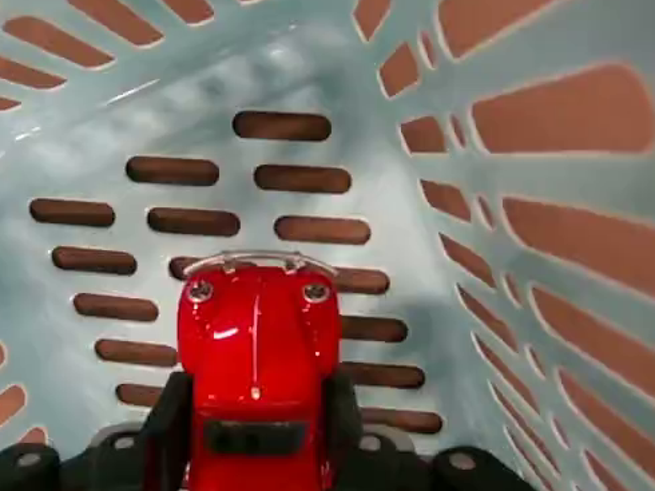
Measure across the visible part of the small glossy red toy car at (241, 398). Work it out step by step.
Real size ≈ 3.4 cm
Endpoints: (193, 398), (326, 398)
Size in pixels = 326 - 193 = 133 px
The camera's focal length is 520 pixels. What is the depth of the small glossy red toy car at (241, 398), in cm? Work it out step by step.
Distance from the camera = focal length × real size / size in pixels = 520 × 3.4 / 133 = 13.3 cm
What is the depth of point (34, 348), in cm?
21.8
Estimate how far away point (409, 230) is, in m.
0.20
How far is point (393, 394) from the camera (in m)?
0.22
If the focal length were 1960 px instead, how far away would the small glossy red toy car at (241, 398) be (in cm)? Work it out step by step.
Distance from the camera = focal length × real size / size in pixels = 1960 × 3.4 / 133 = 50.1 cm
